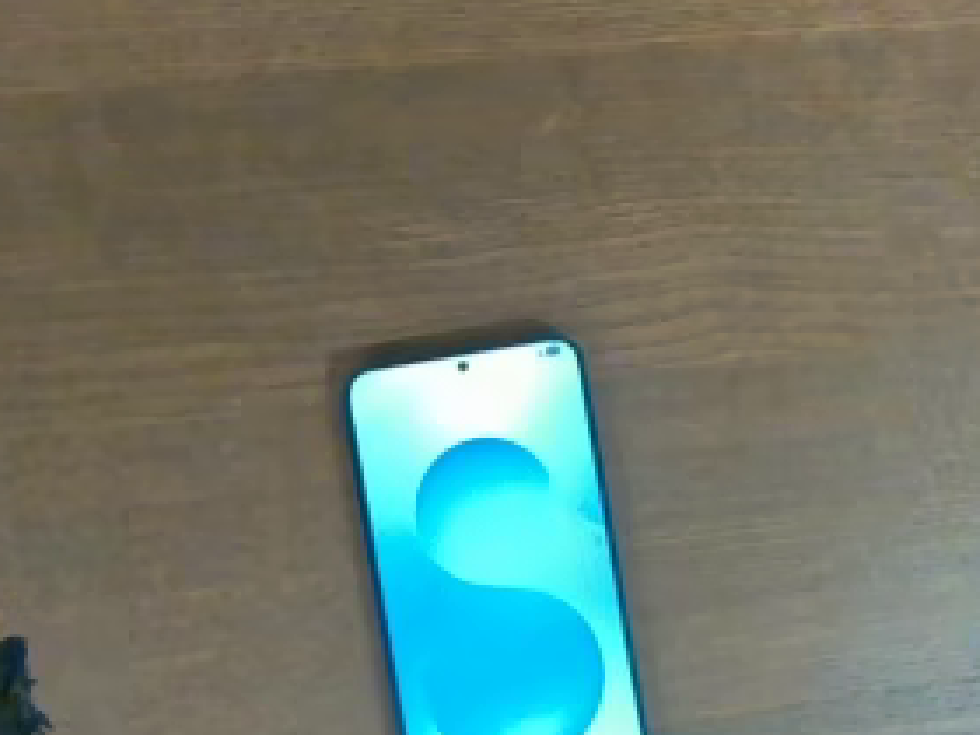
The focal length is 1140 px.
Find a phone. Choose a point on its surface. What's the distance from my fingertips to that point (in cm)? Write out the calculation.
Where the fingertips would meet: pixel (567, 730), depth ≈ 9.5 cm
Phone: pixel (474, 414), depth ≈ 35.3 cm
Ahead = object depth - fingertip depth = 35.3 - 9.5 = 25.8 cm
Right of the fingertips ≈ -3.2 cm
Down from the fingertips ≈ -0.7 cm
Straight-line distance = √(ahead² + right² + down²) = √(25.8² + (-3.2)² + (-0.7)²) = 26.0 cm
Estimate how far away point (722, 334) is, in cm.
37.8
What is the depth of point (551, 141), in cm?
37.3
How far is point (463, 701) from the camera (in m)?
0.348
